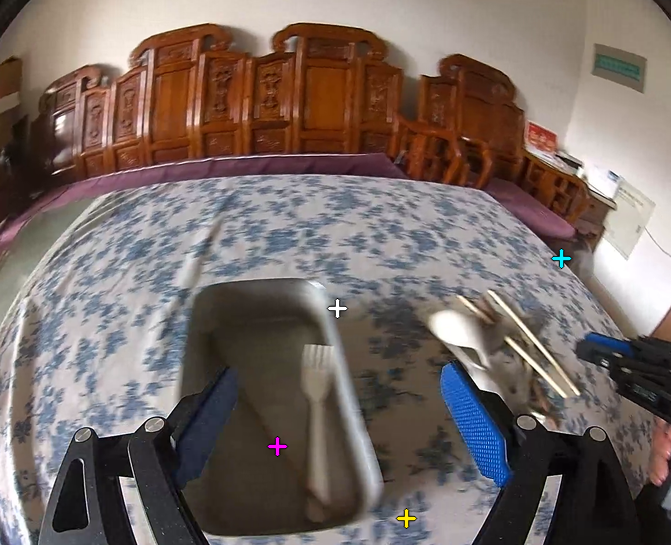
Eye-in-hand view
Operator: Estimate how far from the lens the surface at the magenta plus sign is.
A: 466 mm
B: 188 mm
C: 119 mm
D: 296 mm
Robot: B: 188 mm
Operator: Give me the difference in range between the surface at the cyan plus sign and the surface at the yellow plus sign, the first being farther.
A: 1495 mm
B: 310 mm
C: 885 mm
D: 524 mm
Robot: C: 885 mm
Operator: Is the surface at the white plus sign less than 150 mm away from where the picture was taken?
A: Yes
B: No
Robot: B: No
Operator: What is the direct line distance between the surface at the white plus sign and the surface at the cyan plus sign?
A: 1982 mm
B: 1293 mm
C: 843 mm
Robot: B: 1293 mm
